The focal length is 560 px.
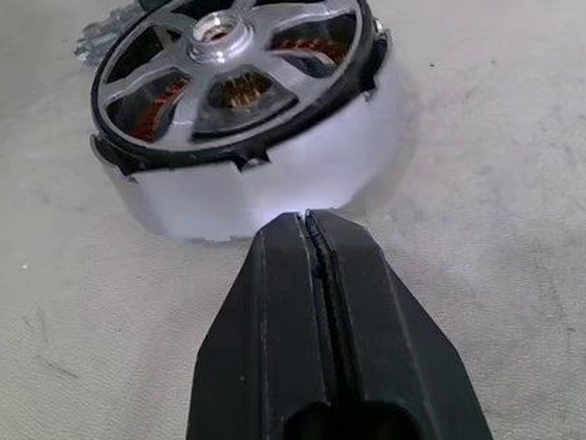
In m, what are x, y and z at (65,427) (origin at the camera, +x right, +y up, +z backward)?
(-0.058, -0.053, -0.140)

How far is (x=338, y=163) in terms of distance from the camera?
0.476 feet

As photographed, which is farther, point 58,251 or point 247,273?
point 58,251

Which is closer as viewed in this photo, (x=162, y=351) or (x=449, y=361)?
(x=449, y=361)

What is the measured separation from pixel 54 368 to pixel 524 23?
18.5 cm

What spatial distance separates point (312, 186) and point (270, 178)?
1.3 centimetres

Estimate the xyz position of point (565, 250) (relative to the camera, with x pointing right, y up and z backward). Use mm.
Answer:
(67, -7, -143)

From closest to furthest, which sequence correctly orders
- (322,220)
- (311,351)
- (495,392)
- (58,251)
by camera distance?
(311,351)
(322,220)
(495,392)
(58,251)

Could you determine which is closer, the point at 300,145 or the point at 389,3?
the point at 300,145

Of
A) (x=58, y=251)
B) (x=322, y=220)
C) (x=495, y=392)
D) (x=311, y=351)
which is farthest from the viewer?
(x=58, y=251)

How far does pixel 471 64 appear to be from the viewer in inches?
7.27

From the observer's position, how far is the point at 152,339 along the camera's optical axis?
0.149m

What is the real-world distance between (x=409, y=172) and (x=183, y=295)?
0.074 metres

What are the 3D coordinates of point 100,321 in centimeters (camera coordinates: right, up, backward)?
(-5.4, -2.9, -15.5)

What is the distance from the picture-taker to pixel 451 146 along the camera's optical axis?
167mm

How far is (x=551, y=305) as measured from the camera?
0.136 metres

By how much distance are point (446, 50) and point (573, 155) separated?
0.058 meters

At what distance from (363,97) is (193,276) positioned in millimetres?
69

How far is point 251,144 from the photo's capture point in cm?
13.2

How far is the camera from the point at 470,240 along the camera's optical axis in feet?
0.490

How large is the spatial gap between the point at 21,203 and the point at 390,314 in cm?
15.9

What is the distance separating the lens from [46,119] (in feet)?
0.690

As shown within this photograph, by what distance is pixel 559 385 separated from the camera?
126 mm
